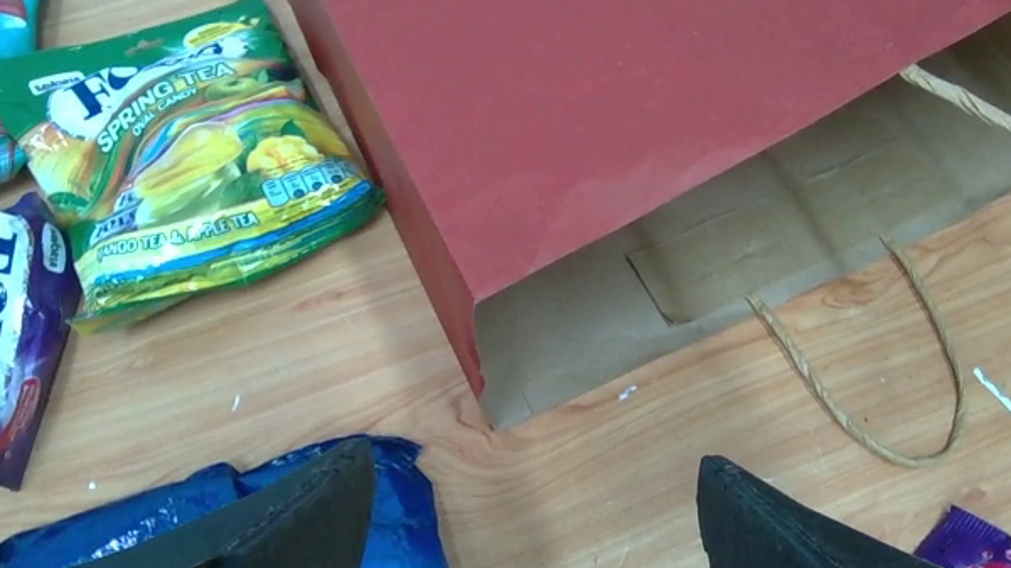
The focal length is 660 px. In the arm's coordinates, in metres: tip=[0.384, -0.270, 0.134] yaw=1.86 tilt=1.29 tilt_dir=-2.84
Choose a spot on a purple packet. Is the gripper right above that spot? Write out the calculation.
Purple packet: at (34, 292)
Where the gripper would land: (542, 552)
Offset right in the picture ≈ -0.214 m
Offset up in the picture ≈ 0.095 m
Picture right, in the arm's axes = (cos(yaw), sin(yaw)) = (cos(1.86), sin(1.86)) = (-0.285, 0.958)
Picture up, in the arm's axes = (-sin(yaw), cos(yaw)) = (-0.958, -0.285)
Move = offset right × picture right + offset up × picture up = -0.214 × (-0.285, 0.958) + 0.095 × (-0.958, -0.285) = (-0.030, -0.232) m
Goal = tip + move = (0.384, -0.270) + (-0.030, -0.232) = (0.354, -0.502) m
Distance to move = √((-0.030)² + (-0.232)²) = 0.234 m
Lined up (within 0.02 m)? 0.234 ≥ 0.02, so no
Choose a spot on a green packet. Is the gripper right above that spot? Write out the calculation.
Green packet: at (187, 162)
Where the gripper would land: (542, 552)
Offset right in the picture ≈ -0.154 m
Offset up in the picture ≈ 0.150 m
Picture right, in the arm's axes = (cos(yaw), sin(yaw)) = (cos(1.86), sin(1.86)) = (-0.285, 0.958)
Picture up, in the arm's axes = (-sin(yaw), cos(yaw)) = (-0.958, -0.285)
Move = offset right × picture right + offset up × picture up = -0.154 × (-0.285, 0.958) + 0.150 × (-0.958, -0.285) = (-0.100, -0.190) m
Goal = tip + move = (0.384, -0.270) + (-0.100, -0.190) = (0.284, -0.460) m
Distance to move = √((-0.100)² + (-0.190)²) = 0.215 m
Lined up (within 0.02 m)? 0.215 ≥ 0.02, so no
